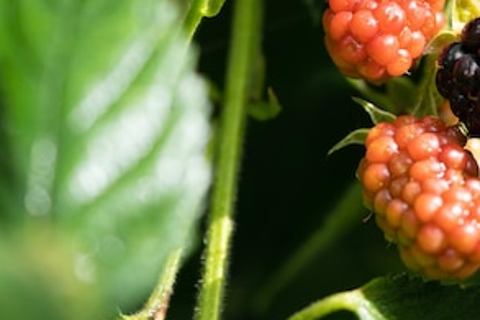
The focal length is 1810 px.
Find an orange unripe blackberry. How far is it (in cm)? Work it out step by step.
Position in the image: (428, 197)
Edges: (387, 122), (470, 274)
Size in pixels = √((470 - 387)² + (274 - 122)²) = 173 px
Actual size ≈ 1.9 cm
Distance = focal length · actual size / size in pixels = 1810 · 1.9 / 173 = 19.9 cm
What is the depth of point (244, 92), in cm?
22.6
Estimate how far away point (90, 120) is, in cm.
16.7
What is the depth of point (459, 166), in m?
0.196
